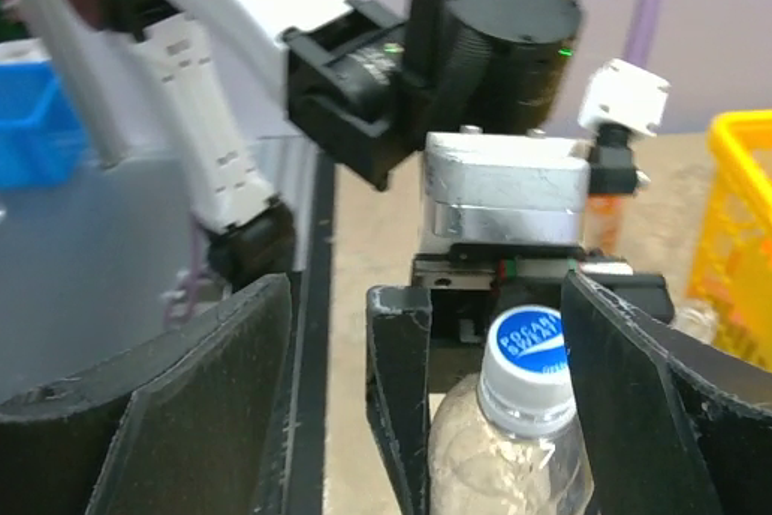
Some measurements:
**Question:** Printing this photo line by line beginning at the top, would the white plug seen at <624, 93> start printing later than the small white cap seen at <525, 391>?
**Answer:** No.

**Question:** Reading the image line by line, starting at the top like a page of text, which of the small white cap seen at <525, 391> or the white plug seen at <624, 93> comes earlier?
**Answer:** The white plug.

**Question:** If this image were rotated 180 degrees, which side of the white plug seen at <624, 93> would the gripper be on, left or right?
**Answer:** Right.

